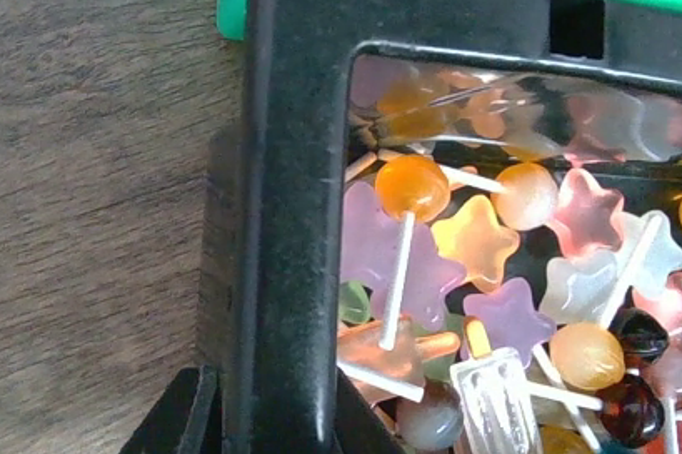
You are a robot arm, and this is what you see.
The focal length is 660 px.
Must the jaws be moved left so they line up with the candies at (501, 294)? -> nope
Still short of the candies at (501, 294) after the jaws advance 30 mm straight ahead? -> yep
